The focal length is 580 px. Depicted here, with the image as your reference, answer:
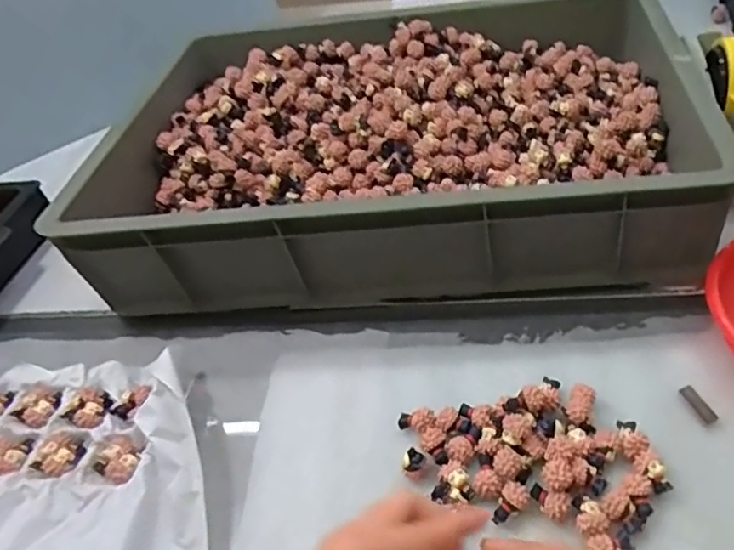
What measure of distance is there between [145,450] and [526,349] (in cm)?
31.9

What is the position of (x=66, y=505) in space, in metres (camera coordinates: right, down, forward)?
(-0.214, 0.169, 0.467)

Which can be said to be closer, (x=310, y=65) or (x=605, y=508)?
(x=605, y=508)

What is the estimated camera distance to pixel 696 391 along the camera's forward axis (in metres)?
0.416

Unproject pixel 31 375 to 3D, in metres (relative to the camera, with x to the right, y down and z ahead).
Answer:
(-0.286, 0.089, 0.566)

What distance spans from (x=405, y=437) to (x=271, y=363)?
15.5cm

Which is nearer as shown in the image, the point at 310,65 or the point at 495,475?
the point at 495,475

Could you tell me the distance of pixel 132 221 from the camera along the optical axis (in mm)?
541

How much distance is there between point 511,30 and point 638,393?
1.713ft

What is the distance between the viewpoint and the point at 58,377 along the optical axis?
566mm

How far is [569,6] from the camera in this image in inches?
28.59

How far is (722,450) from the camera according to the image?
0.378m

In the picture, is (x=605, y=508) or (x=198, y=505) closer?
(x=605, y=508)

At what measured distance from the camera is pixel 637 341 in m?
0.472

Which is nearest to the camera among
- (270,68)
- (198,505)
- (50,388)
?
(198,505)

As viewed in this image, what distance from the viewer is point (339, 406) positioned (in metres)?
0.493

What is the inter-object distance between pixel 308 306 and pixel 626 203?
0.321 metres

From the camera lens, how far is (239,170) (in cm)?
66.8

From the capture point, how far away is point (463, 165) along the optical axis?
63.1 centimetres

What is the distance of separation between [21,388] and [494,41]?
0.643 metres

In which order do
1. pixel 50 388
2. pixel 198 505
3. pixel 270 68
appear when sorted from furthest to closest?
pixel 270 68
pixel 50 388
pixel 198 505

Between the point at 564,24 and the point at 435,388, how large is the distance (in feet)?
1.750

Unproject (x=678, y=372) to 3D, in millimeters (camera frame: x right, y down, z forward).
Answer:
(253, 80, 436)
